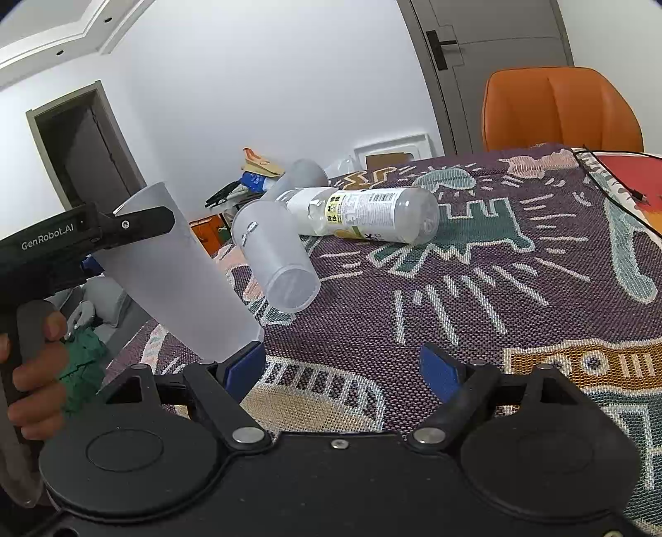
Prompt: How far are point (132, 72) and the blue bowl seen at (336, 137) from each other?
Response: I don't see any blue bowl in this image.

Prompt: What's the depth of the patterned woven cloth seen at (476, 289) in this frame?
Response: 24.7 cm.

